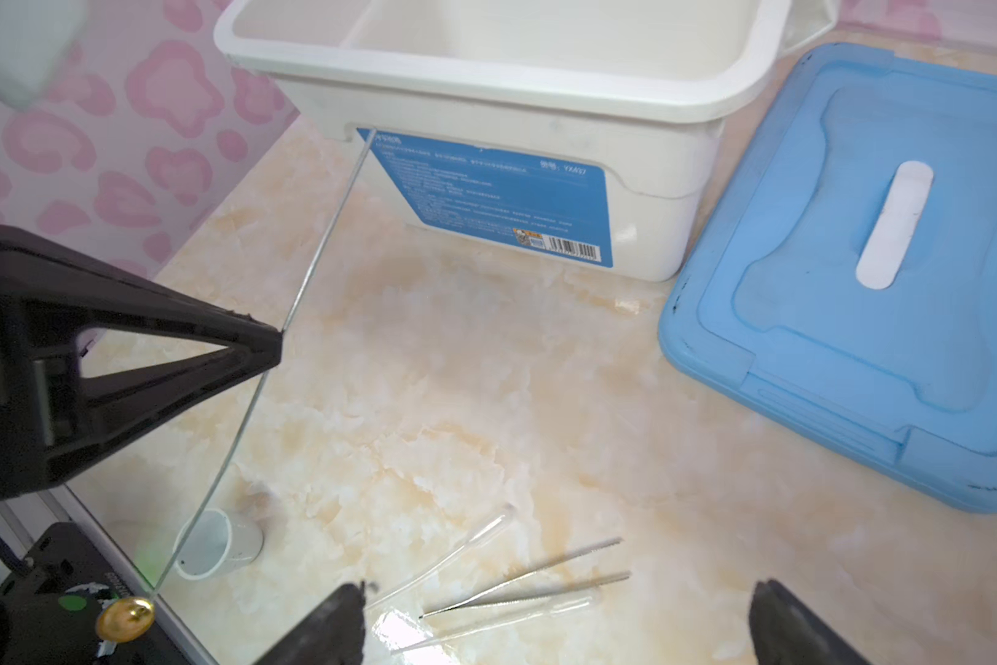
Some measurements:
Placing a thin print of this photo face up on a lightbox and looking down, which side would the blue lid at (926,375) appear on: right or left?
right
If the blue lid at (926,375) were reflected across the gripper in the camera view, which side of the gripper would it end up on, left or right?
left
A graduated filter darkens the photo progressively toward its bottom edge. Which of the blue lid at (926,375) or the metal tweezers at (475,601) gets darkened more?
the metal tweezers
